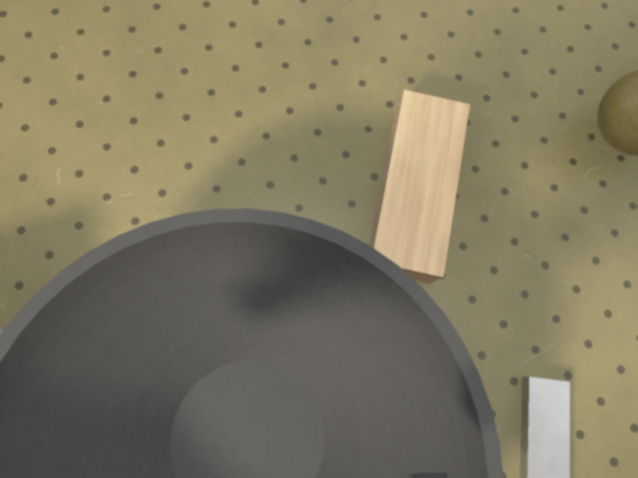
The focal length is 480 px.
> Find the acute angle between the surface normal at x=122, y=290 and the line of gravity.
about 59 degrees
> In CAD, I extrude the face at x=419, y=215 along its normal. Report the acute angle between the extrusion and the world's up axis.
about 0 degrees
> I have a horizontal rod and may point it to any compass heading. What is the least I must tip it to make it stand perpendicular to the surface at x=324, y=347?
about 46 degrees
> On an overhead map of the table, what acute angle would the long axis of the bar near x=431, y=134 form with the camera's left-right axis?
about 78 degrees
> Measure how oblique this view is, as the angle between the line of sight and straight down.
about 13 degrees
